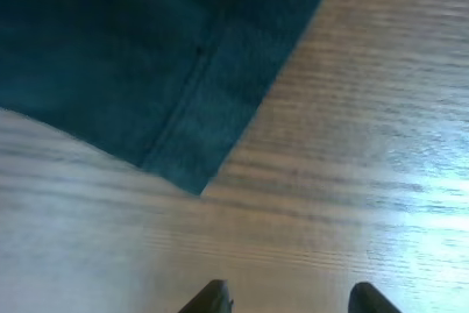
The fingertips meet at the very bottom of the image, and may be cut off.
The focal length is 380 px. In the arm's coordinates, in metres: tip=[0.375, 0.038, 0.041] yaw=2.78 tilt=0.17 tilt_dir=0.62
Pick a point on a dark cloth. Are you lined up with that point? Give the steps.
Dark cloth: pixel (125, 45)
Where the gripper would land: (303, 180)
Error right in the picture ~ -0.056 m
Error up in the picture ~ 0.047 m
Picture right, in the arm's axes = (cos(yaw), sin(yaw)) = (cos(2.78), sin(2.78)) = (-0.935, 0.354)
Picture up, in the arm's axes = (-sin(yaw), cos(yaw)) = (-0.354, -0.935)
Move = error right * picture right + error up * picture up = -0.056 * (-0.935, 0.354) + 0.047 * (-0.354, -0.935) = (0.036, -0.064) m
New position = tip + move = (0.375, 0.038) + (0.036, -0.064) = (0.411, -0.026) m
Distance to move = sqrt(0.036**2 + (-0.064)**2) = 0.073 m
Lined up (within 0.02 m)? 0.073 >= 0.02, so no
